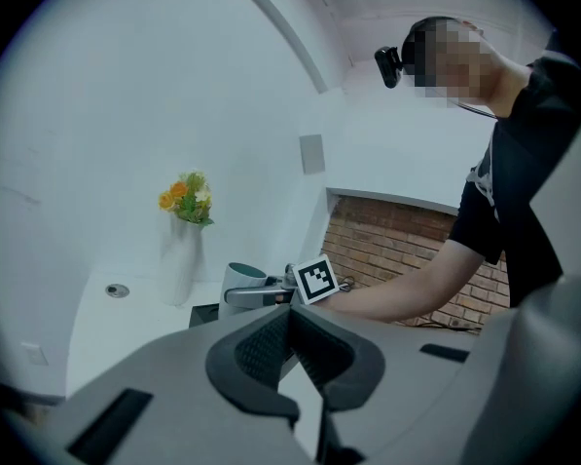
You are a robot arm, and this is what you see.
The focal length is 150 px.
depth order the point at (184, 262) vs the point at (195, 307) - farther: The point at (184, 262).
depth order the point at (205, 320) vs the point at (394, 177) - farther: The point at (394, 177).
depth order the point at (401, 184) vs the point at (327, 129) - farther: The point at (327, 129).
